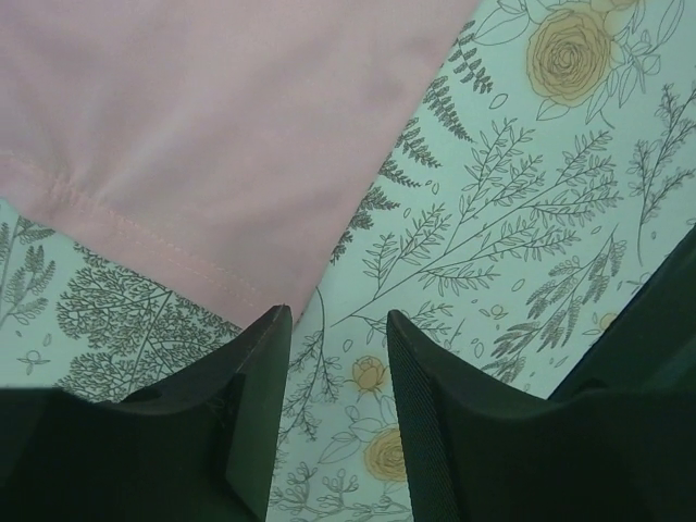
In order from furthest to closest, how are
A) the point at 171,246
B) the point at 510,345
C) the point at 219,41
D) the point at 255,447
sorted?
1. the point at 510,345
2. the point at 171,246
3. the point at 219,41
4. the point at 255,447

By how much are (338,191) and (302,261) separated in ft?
0.117

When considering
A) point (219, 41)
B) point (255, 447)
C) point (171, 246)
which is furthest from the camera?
point (171, 246)

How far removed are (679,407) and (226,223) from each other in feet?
0.571

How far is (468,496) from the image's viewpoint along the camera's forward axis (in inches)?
2.39

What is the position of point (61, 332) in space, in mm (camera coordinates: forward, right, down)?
(192, -126, 31)

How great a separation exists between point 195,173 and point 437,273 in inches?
4.72

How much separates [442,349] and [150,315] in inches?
5.67

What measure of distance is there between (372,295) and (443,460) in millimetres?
142

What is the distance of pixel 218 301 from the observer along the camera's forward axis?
197 mm

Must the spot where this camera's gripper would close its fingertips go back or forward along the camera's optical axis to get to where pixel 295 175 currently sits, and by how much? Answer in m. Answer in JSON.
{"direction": "forward", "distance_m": 0.035}

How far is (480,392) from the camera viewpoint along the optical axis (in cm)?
7.6

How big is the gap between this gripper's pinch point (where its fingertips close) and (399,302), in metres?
0.068

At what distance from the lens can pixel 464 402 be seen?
2.69 inches

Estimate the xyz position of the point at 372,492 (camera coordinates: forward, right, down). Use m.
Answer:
(0.244, 0.019, 0.131)

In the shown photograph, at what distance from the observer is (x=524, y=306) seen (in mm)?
220

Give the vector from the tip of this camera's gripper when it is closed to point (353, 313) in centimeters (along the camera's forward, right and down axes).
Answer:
(5.9, 0.8, 0.6)

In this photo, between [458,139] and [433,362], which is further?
[458,139]

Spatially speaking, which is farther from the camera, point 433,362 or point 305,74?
point 305,74

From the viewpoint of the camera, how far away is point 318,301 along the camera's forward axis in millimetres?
204

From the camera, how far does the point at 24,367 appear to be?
0.195 meters

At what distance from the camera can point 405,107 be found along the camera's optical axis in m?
0.182

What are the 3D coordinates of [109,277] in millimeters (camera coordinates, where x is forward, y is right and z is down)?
(187, -102, 6)

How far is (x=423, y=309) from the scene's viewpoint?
0.213m

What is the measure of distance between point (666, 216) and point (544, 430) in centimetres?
23.2

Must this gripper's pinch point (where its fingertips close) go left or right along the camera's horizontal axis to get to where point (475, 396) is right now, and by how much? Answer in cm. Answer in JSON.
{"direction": "right", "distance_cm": 2.5}
